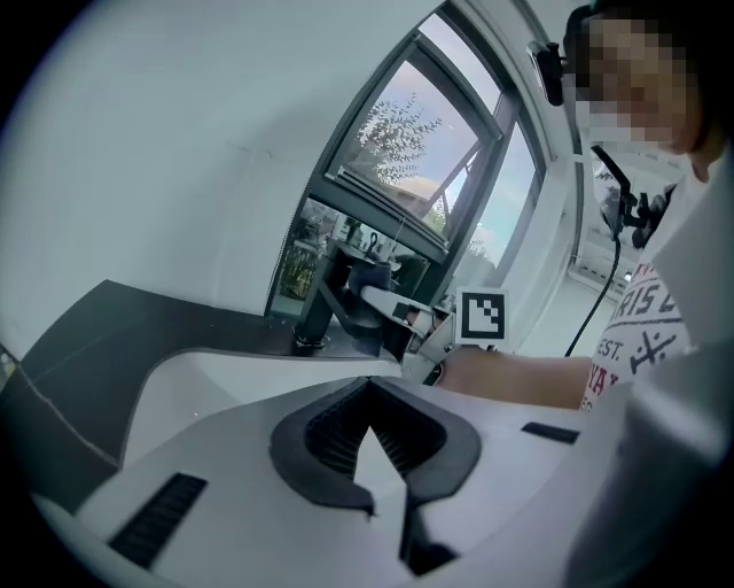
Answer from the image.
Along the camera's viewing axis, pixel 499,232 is 1146 mm out.
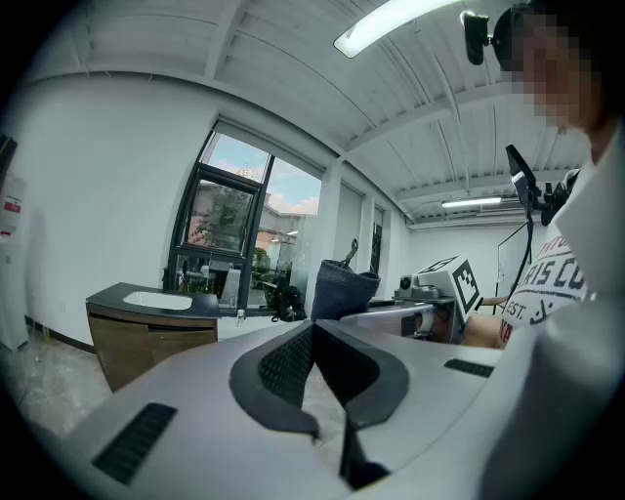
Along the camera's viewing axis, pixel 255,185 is 1601 mm out.
